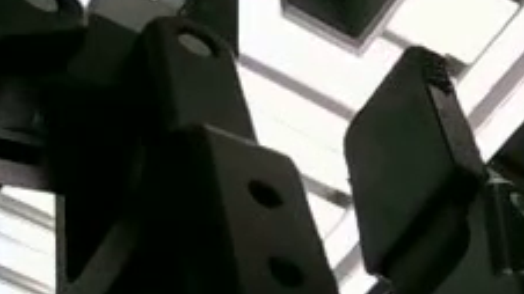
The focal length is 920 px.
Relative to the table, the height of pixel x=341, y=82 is 0.0 inches.
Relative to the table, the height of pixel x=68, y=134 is 9.0 inches.
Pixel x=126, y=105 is 8.9 inches above the table.
